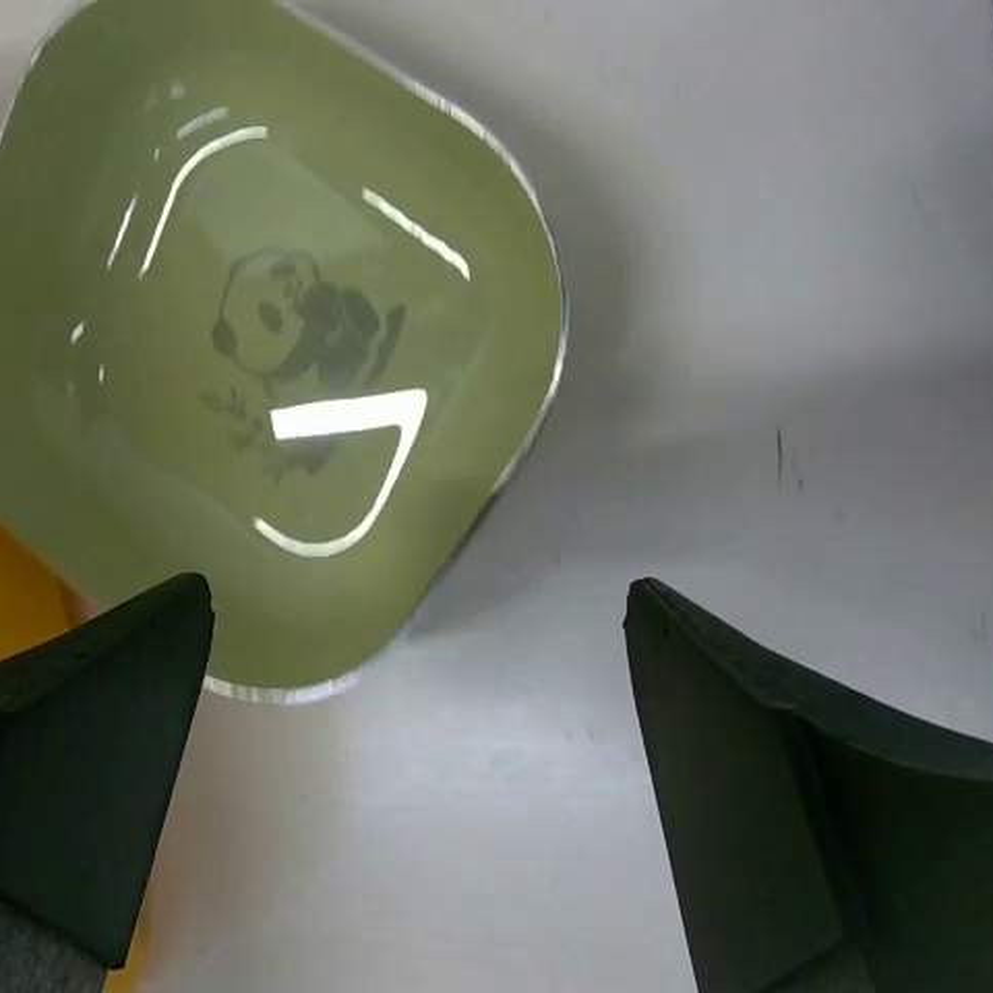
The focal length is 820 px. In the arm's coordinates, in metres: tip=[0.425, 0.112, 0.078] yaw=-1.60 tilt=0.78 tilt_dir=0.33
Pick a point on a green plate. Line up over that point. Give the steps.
Green plate: at (255, 311)
Where the gripper would land: (502, 533)
Offset right in the picture ≈ -0.067 m
Offset up in the picture ≈ 0.056 m
Picture right, in the arm's axes = (cos(yaw), sin(yaw)) = (cos(-1.60), sin(-1.60)) = (-0.029, -1.000)
Picture up, in the arm's axes = (-sin(yaw), cos(yaw)) = (1.000, -0.029)
Move = offset right × picture right + offset up × picture up = -0.067 × (-0.029, -1.000) + 0.056 × (1.000, -0.029) = (0.058, 0.065) m
New position = tip + move = (0.425, 0.112) + (0.058, 0.065) = (0.483, 0.177) m
Length of the move = √(0.058² + 0.065²) = 0.087 m
Lined up to begin with (within 0.02 m)? 0.087 ≥ 0.02, so no
